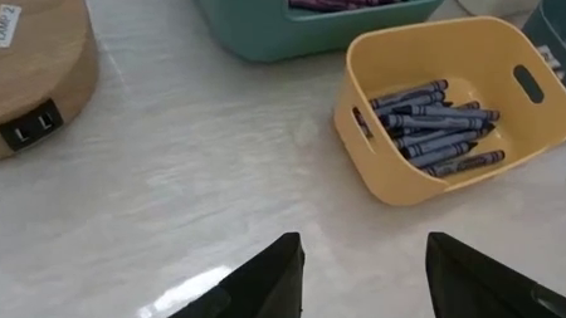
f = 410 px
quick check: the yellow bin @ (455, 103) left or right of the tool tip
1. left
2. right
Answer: 2. right
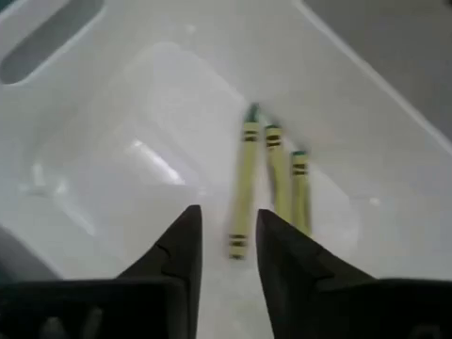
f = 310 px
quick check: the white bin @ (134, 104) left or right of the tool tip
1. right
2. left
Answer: 2. left
